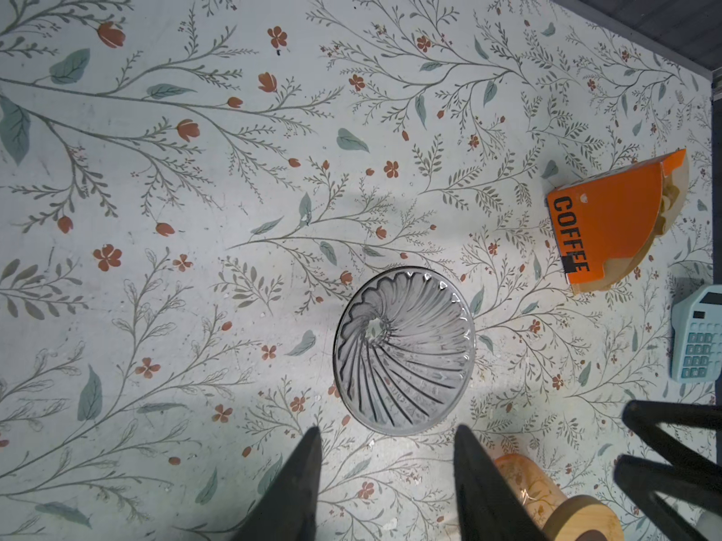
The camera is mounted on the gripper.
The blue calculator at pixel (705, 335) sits 421 millimeters from the camera.
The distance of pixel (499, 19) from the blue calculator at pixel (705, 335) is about 524 millimeters.
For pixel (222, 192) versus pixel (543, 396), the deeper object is pixel (543, 396).
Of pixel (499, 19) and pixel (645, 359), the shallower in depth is pixel (499, 19).
